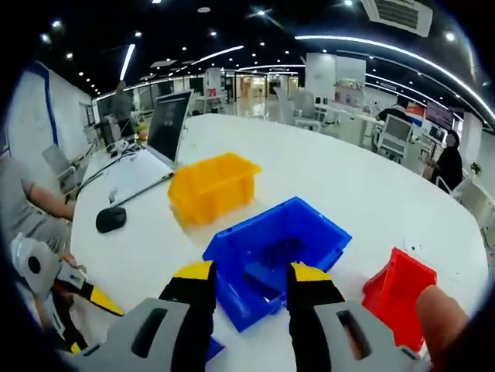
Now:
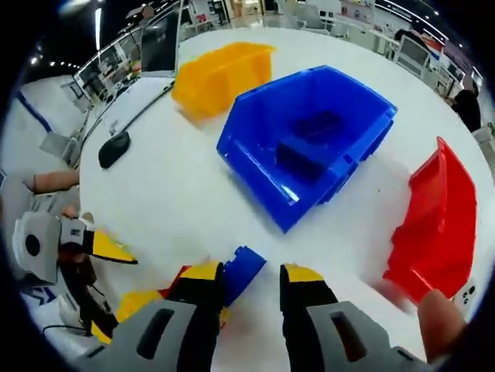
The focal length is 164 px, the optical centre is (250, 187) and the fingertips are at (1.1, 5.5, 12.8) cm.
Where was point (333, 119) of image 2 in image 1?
[297, 245]
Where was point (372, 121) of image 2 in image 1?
[327, 249]
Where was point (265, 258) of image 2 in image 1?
[224, 344]
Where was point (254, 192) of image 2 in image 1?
[220, 302]
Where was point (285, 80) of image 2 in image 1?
[257, 219]
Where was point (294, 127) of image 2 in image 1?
[263, 250]
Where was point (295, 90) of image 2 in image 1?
[265, 225]
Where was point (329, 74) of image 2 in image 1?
[297, 207]
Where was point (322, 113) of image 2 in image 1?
[288, 238]
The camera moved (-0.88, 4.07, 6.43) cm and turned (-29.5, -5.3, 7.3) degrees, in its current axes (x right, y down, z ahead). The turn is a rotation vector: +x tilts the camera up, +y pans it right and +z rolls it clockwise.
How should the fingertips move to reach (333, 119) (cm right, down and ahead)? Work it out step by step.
Same point in image 1: (297, 245)
Lens distortion: too large to triangulate
Depth ≈ 18.2 cm
Right of the camera ≈ 10.9 cm
Down from the camera ≈ -8.9 cm
From the fingertips = (right, down, depth) - fingertips = (10.9, -8.9, 18.2) - (1.1, 5.5, 12.8) = (9.8, -14.4, 5.4) cm
Is that point where the fingertips would close? no
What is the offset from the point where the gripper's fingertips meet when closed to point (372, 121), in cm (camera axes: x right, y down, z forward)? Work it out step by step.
Same point in image 1: (327, 249)
Lens distortion: too large to triangulate
Depth ≈ 13.6 cm
Right of the camera ≈ 13.8 cm
Down from the camera ≈ -7.5 cm
From the fingertips = (right, down, depth) - fingertips = (13.8, -7.5, 13.6) - (1.1, 5.5, 12.8) = (12.7, -13.0, 0.8) cm
Is that point where the fingertips would close? no
